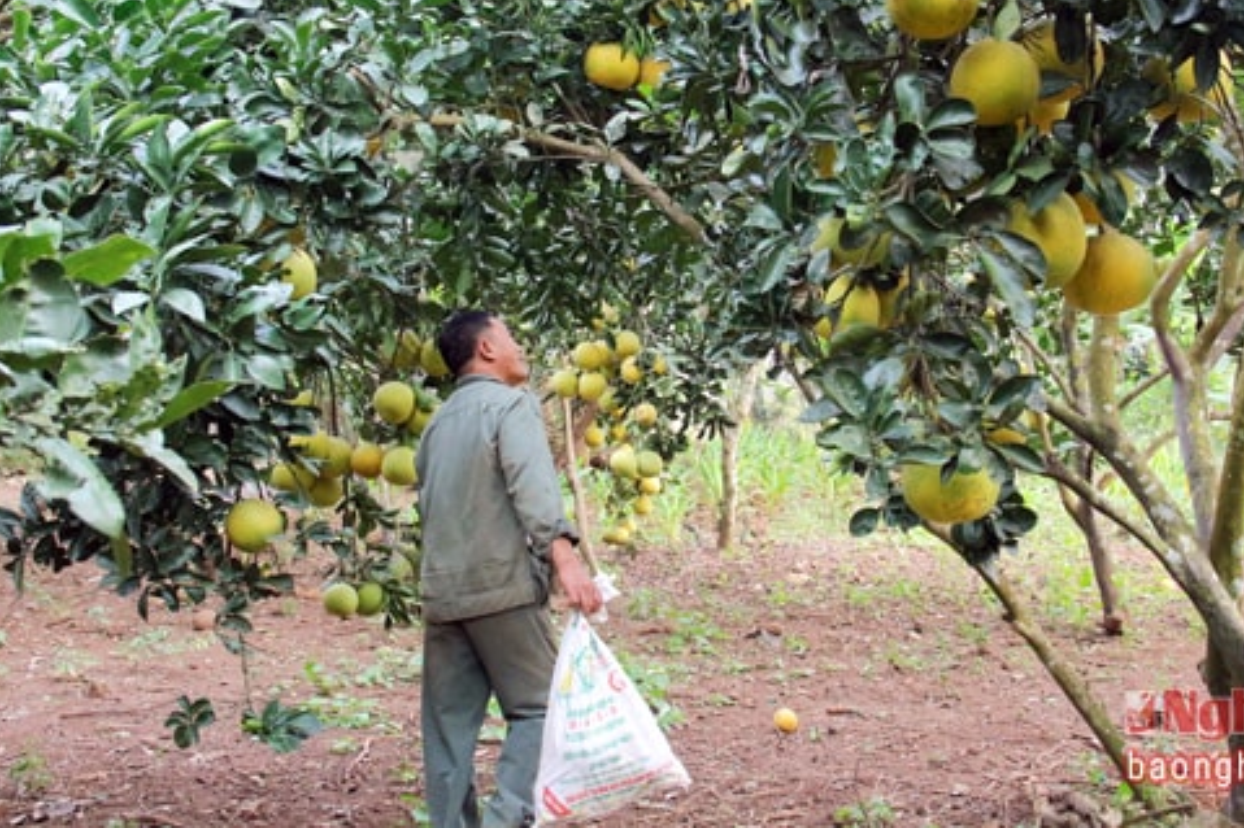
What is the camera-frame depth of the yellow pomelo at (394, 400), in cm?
318.0
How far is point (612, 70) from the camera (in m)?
3.13
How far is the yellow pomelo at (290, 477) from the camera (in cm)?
258.2
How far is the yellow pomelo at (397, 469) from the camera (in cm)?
315.4
